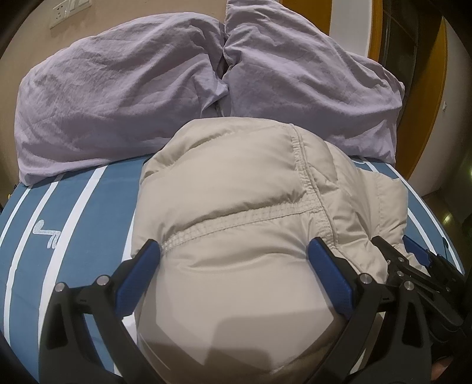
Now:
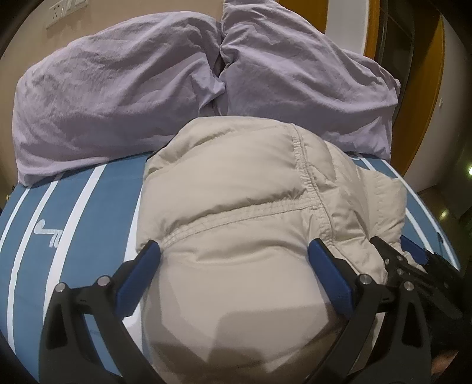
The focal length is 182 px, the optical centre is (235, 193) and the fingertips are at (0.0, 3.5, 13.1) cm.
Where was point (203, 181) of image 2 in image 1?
[202, 184]
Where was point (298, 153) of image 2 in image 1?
[298, 154]
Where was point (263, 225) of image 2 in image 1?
[261, 231]
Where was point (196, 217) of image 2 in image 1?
[192, 223]
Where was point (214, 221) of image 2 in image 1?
[210, 227]
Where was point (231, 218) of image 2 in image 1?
[227, 224]
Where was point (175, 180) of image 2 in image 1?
[174, 182]
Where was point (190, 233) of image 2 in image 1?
[186, 239]
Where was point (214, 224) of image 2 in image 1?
[210, 230]
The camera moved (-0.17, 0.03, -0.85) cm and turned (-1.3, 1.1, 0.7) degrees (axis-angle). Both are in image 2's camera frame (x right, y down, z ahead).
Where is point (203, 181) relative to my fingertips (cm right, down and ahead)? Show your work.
In image 1: (202, 184)
Lens distortion: small
Without the rotation = (202, 184) rotated by (1.3, -1.1, -0.7) degrees = (198, 180)
Parallax in x = 198 - 203 = -5 px, too small to triangulate
Depth ≈ 13.2 cm
Right of the camera = (x - centre x) × depth / focal length = (203 - 235) × 13.2 / 182 = -2.3 cm
Down from the camera = (y - centre y) × depth / focal length = (181 - 193) × 13.2 / 182 = -0.9 cm
From the fingertips = (right, down, depth) - fingertips = (-2.3, -0.9, 13.2) - (0.0, 3.5, 13.1) = (-2.3, -4.4, 0.1) cm
Between the fingers? no
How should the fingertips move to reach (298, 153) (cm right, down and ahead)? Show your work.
In image 1: (298, 154)
Lens distortion: small
Without the rotation = (298, 154) rotated by (1.3, -1.1, -0.7) degrees = (294, 149)
Parallax in x = 294 - 298 = -4 px, too small to triangulate
Depth ≈ 14.8 cm
Right of the camera ≈ 5.5 cm
Down from the camera ≈ -3.5 cm
From the fingertips = (right, down, depth) - fingertips = (5.5, -3.5, 14.8) - (0.0, 3.5, 13.1) = (5.5, -7.0, 1.7) cm
Between the fingers? no
